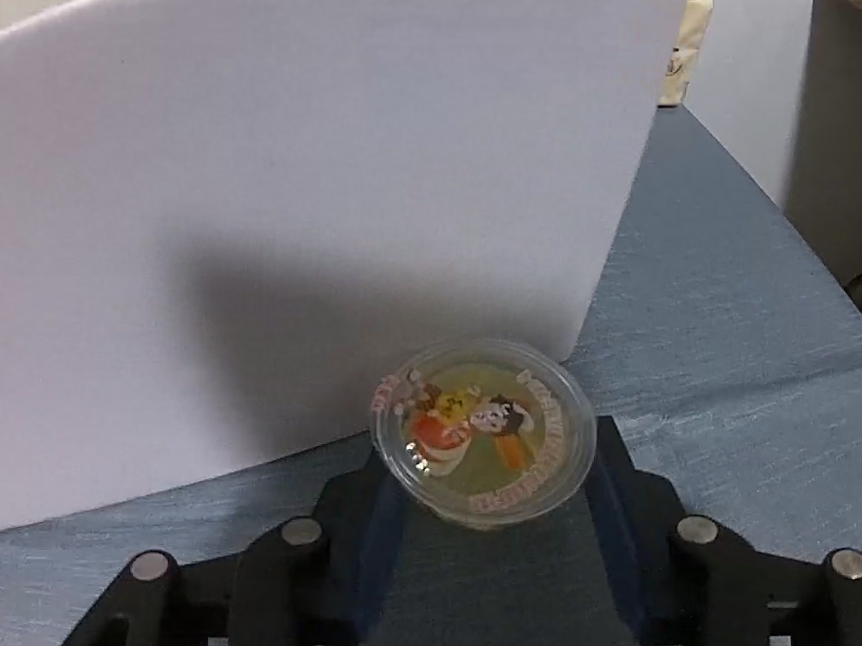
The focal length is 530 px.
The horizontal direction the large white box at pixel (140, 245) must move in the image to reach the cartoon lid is right.
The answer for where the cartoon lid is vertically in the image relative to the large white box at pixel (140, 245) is down.
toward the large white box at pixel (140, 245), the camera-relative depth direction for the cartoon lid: closer
